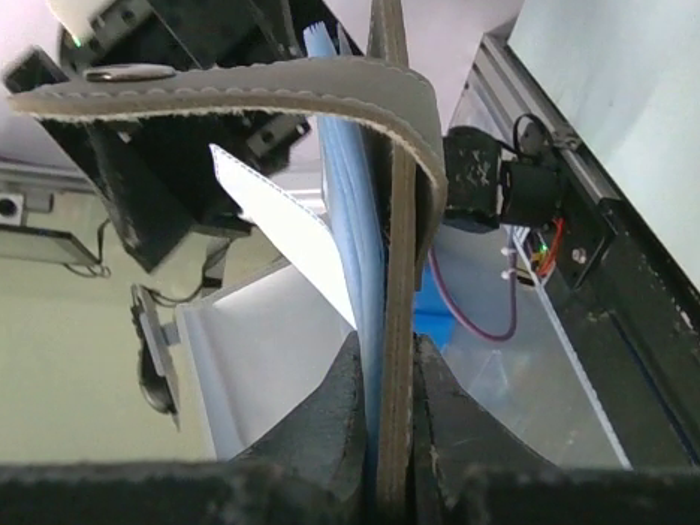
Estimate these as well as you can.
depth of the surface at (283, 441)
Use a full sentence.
The estimated depth of the surface at (283, 441) from the camera is 8.1 centimetres.
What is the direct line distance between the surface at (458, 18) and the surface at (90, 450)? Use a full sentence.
The vector from the surface at (458, 18) to the surface at (90, 450) has a length of 139.3 centimetres.
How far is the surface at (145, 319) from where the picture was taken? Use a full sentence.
The image puts the surface at (145, 319) at a depth of 83.8 centimetres.
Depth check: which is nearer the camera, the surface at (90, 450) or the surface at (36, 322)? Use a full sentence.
Of the surface at (90, 450) and the surface at (36, 322), the camera is closer to the surface at (36, 322).
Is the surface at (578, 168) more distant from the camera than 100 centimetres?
no
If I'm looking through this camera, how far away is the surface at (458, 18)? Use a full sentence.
Measured from the camera, the surface at (458, 18) is 82.0 centimetres away.
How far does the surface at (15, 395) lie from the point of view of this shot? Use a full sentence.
The distance between the lens and the surface at (15, 395) is 148.1 centimetres.
